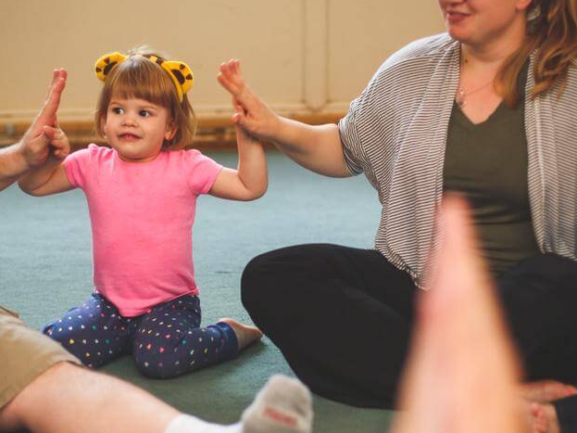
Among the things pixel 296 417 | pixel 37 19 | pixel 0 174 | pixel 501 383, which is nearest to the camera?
pixel 501 383

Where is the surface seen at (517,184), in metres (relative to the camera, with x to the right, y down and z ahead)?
(0.41, -0.06, 1.98)

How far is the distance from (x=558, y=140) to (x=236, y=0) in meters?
2.95

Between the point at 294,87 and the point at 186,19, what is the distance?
544mm

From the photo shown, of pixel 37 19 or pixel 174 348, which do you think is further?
pixel 37 19

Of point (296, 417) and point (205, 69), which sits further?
point (205, 69)

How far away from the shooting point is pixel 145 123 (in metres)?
2.22

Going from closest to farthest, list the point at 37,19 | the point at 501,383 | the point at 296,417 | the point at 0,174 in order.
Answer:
1. the point at 501,383
2. the point at 296,417
3. the point at 0,174
4. the point at 37,19

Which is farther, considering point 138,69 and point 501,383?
point 138,69

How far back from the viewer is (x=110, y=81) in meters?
2.25

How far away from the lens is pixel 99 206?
2.22 m

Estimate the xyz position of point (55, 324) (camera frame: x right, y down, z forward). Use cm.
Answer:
(-46, 21, 215)

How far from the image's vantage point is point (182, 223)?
7.34ft

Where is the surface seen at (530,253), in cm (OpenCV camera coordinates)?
(44, 7, 200)

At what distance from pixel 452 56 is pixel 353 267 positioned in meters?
0.44

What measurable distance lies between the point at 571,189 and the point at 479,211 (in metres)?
0.17

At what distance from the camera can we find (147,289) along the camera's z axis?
2.21m

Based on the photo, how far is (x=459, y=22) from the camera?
1.98 meters

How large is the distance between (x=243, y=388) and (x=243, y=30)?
2.94 meters

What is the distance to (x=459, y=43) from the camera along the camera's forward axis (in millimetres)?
2092

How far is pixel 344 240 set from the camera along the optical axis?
3173mm

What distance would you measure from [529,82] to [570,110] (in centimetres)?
9

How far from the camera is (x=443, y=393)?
2.10ft
